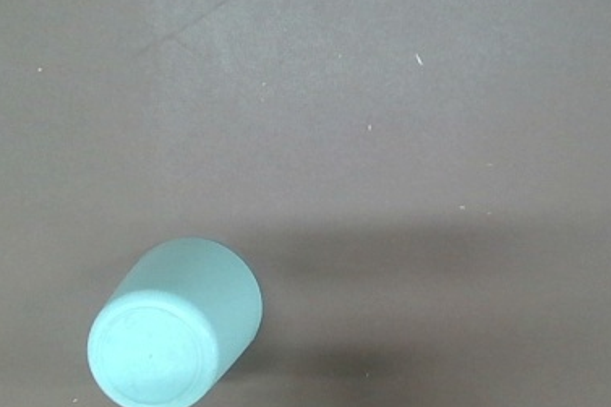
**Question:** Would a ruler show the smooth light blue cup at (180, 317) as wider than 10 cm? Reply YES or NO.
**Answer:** NO.

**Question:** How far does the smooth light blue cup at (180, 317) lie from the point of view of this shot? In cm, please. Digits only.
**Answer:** 26.1

